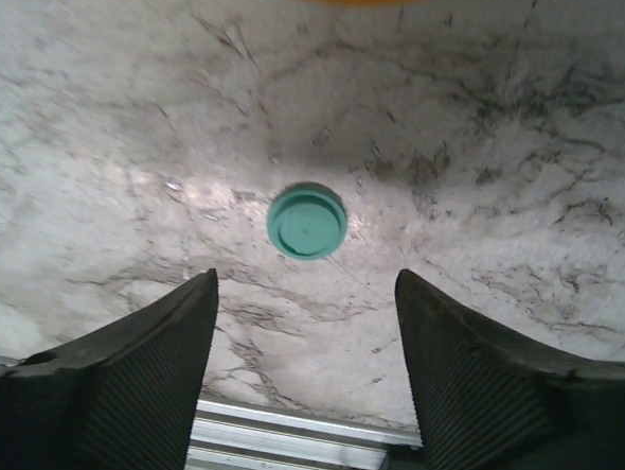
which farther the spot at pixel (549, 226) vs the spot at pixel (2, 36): spot at pixel (549, 226)
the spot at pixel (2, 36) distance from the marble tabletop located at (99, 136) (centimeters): 4.9
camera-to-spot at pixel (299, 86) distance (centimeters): 16.6
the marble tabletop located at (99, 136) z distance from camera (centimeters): 17.8
